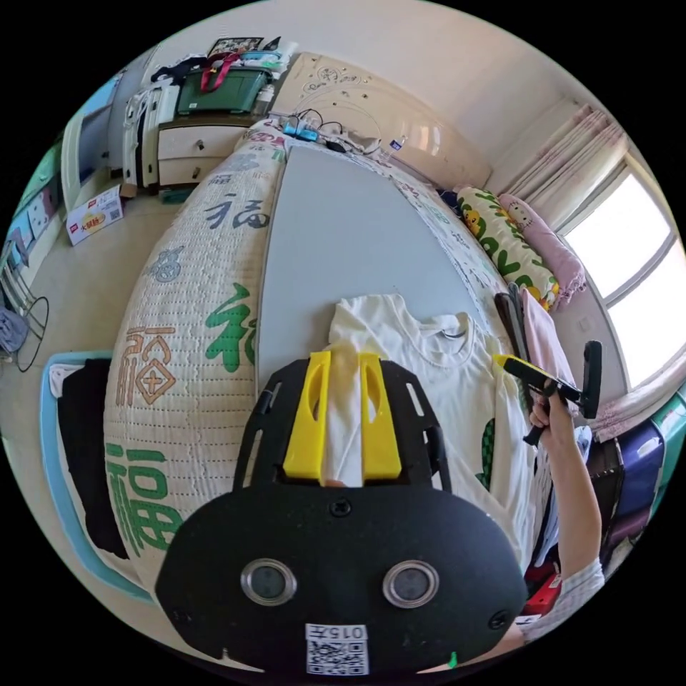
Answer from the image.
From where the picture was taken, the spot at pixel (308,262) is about 0.263 m away.
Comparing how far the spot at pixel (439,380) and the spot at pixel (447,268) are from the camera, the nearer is the spot at pixel (439,380).
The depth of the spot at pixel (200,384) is 0.160 m.
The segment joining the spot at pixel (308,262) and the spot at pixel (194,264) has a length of 0.160 m.
